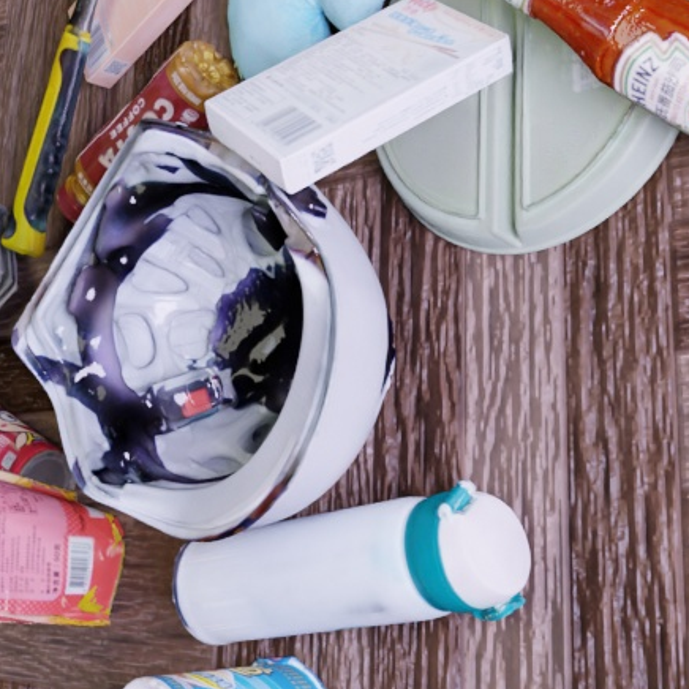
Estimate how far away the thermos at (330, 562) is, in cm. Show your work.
Opposite edges: (174, 580), (531, 548)
Physical size across the line of sight ≈ 20.3 cm
Size in the image = √((531 - 174)² + (580 - 548)²) = 358 px
Focal length ≈ 1450 px
Distance = focal length × physical size / size in the image = 1450 × 20.3 / 358 = 82.2 cm
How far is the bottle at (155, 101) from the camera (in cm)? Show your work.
Opposite edges: (222, 55), (64, 220)
Physical size across the line of sight ≈ 17.0 cm
Size in the image = √((222 - 64)² + (220 - 55)²) = 228 px
Distance = focal length × physical size / size in the image = 1450 × 17.0 / 228 = 108.1 cm
